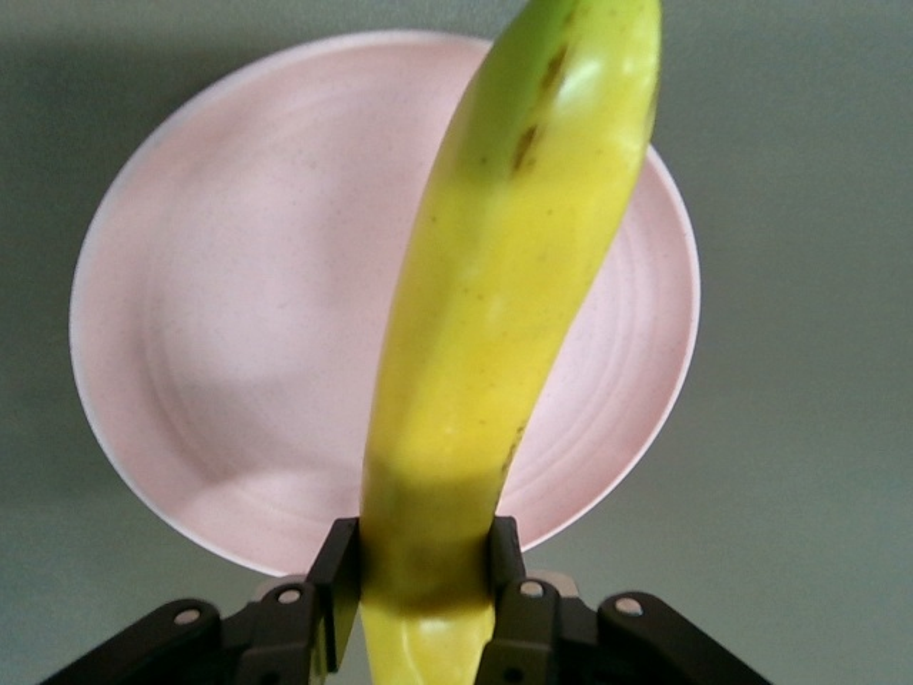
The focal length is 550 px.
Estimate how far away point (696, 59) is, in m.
0.175
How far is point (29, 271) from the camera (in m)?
0.165
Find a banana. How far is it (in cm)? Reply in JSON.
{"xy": [544, 149], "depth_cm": 9.8}
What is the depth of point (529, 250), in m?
0.105
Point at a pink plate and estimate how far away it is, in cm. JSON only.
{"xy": [246, 241], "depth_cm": 16.8}
